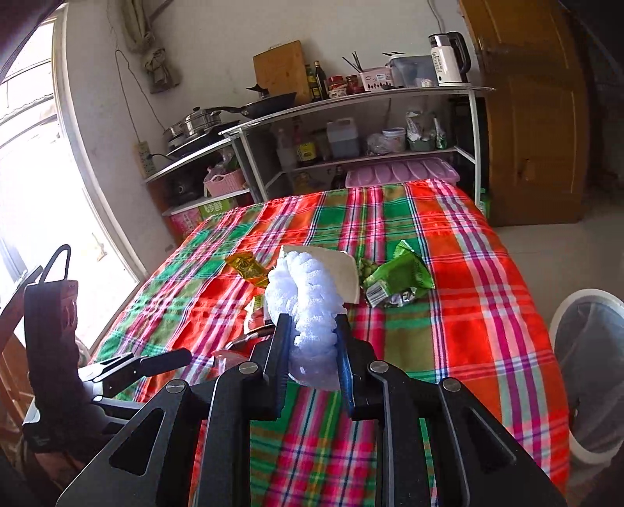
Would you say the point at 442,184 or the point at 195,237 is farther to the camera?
the point at 195,237

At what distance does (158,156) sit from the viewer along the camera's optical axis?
1171 mm

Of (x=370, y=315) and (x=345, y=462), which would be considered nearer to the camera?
(x=345, y=462)

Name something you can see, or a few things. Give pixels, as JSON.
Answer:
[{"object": "white-rimmed bin", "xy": [593, 351]}, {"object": "white foam net", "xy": [308, 289]}]

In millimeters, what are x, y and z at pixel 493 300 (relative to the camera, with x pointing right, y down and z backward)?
(172, 35, -175)

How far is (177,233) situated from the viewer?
4.510ft

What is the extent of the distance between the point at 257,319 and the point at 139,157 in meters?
1.43

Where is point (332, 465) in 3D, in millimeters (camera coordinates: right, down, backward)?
(15, 134, -116)

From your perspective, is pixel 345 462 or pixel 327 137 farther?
pixel 327 137

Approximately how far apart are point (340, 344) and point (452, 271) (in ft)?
0.62

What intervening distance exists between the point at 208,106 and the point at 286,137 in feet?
2.13

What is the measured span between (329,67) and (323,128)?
1.253 feet

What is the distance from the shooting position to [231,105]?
1.21 metres

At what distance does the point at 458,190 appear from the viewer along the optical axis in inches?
14.05

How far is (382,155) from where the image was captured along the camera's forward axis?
1084 millimetres

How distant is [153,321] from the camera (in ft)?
0.95

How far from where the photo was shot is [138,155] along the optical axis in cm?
103.5

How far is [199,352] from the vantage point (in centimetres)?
22.8
